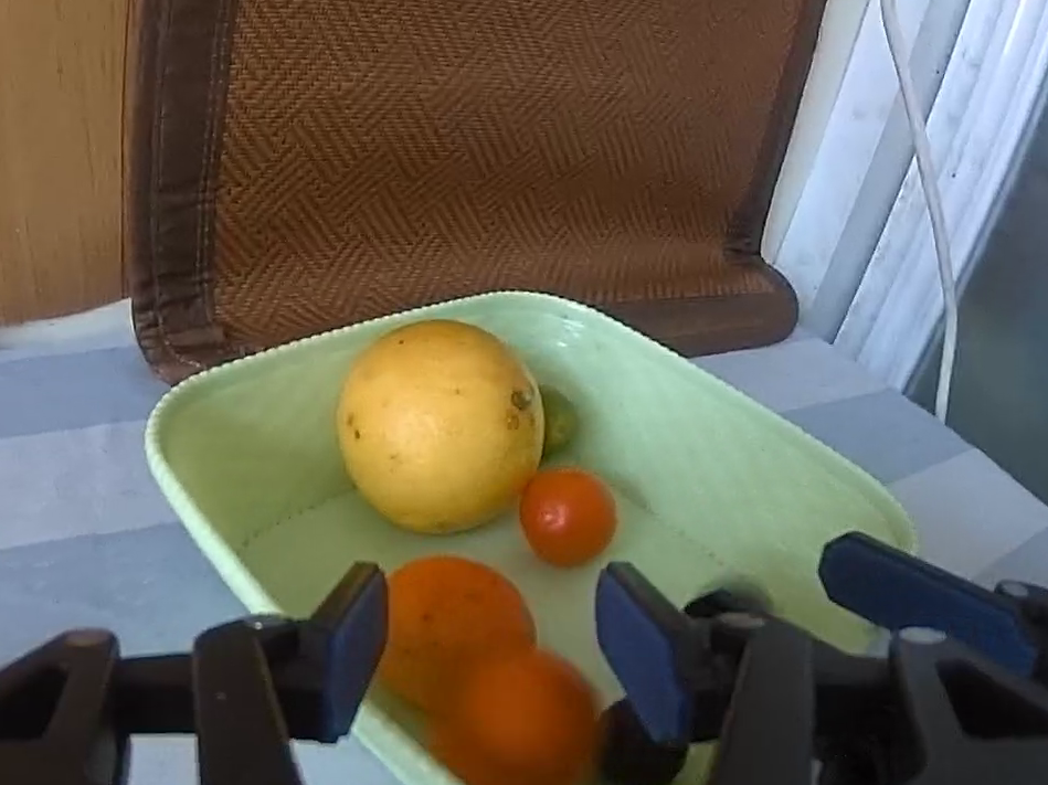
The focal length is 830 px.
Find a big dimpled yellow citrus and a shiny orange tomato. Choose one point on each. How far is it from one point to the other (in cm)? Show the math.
Big dimpled yellow citrus: at (441, 423), depth ≈ 22.3 cm
Shiny orange tomato: at (570, 517), depth ≈ 24.1 cm
Difference across the image ≈ 4.6 cm
Depth difference = 24.1 - 22.3 = 1.8 cm
Total distance = sqrt(difference across the image^2 + depth difference^2) = sqrt(4.6^2 + 1.8^2) = 4.9 cm
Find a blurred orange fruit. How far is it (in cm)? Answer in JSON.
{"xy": [524, 727], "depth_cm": 16.3}
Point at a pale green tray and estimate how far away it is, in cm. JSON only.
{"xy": [717, 406], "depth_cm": 27.4}
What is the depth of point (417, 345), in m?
0.234
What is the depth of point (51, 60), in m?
0.258
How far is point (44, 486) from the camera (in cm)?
24.3
